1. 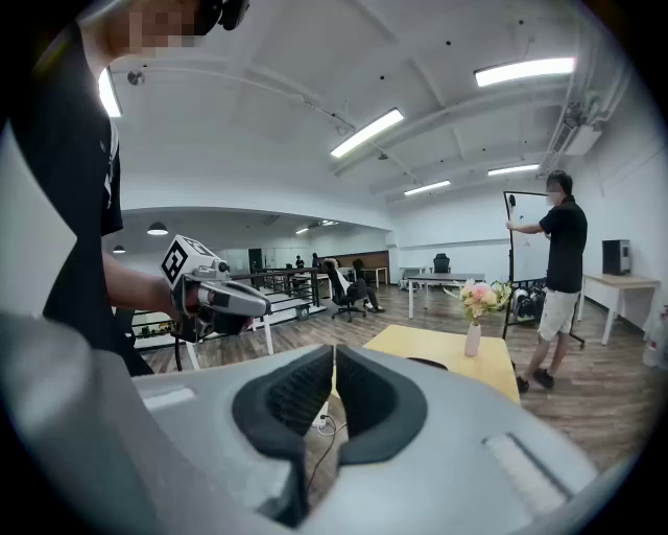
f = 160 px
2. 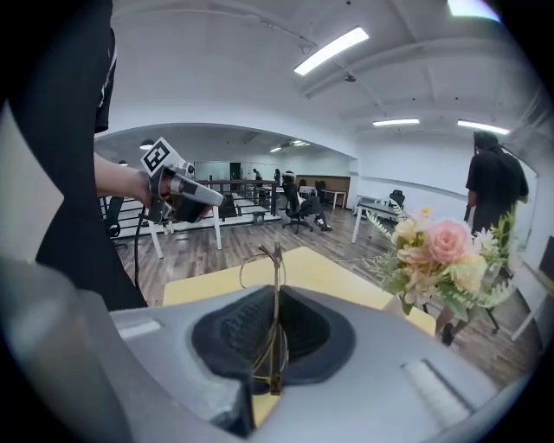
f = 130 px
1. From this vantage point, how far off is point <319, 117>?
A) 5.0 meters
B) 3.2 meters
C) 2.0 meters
B)
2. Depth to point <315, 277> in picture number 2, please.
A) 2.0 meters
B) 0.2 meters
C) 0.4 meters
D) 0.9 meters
C)
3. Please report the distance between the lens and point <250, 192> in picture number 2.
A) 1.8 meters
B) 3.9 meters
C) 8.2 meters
B)
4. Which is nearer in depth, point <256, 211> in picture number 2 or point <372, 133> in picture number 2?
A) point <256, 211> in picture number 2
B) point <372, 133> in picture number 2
A)
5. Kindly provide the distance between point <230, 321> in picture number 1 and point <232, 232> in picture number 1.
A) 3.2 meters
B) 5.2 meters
B)
